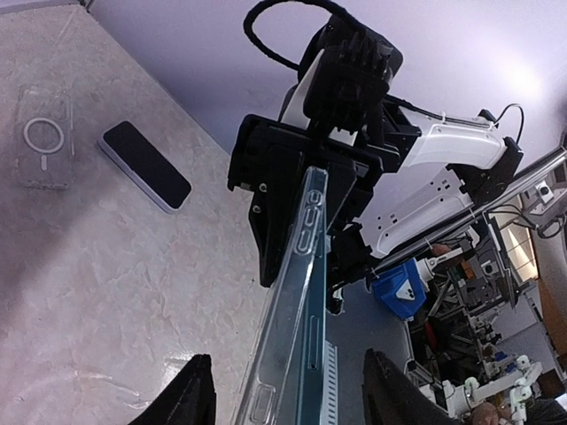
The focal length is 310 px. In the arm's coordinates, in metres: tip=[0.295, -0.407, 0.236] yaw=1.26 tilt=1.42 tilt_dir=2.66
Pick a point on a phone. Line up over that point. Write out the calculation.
Phone: pixel (127, 146)
Going straight down, the gripper lands at: (288, 367)
Gap right in the picture: about -0.089 m
Gap up in the picture: about 0.317 m
Picture right, in the arm's axes = (cos(yaw), sin(yaw)) = (cos(1.26), sin(1.26)) = (0.306, 0.952)
Picture up, in the arm's axes = (-sin(yaw), cos(yaw)) = (-0.952, 0.306)
Move = gap right * picture right + gap up * picture up = -0.089 * (0.306, 0.952) + 0.317 * (-0.952, 0.306) = (-0.329, 0.012) m
Goal = tip + move = (0.295, -0.407) + (-0.329, 0.012) = (-0.034, -0.395) m
Distance to move = sqrt((-0.329)^2 + 0.012^2) = 0.329 m
Lined up to begin with (within 0.02 m)? 0.329 >= 0.02, so no
